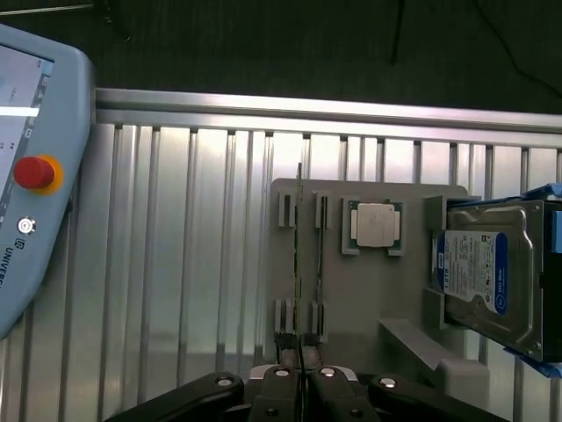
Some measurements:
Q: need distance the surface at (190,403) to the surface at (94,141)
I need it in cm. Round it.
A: 34 centimeters
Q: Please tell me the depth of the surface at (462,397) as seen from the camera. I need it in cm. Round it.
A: 22 centimeters
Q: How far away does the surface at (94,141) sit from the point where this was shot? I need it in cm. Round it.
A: 36 centimeters
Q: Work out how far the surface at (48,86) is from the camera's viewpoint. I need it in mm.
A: 323 millimeters
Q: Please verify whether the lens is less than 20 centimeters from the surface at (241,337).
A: no
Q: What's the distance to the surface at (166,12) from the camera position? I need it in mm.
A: 1219 millimeters
